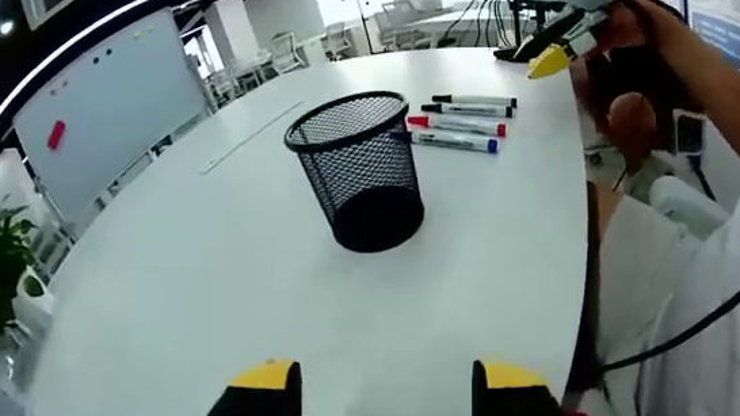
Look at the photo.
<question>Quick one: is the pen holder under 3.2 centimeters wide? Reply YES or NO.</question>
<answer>NO</answer>
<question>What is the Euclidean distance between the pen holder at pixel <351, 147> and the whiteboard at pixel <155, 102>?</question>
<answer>130.0 centimeters</answer>
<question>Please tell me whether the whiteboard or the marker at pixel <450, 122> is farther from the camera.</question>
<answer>the whiteboard</answer>
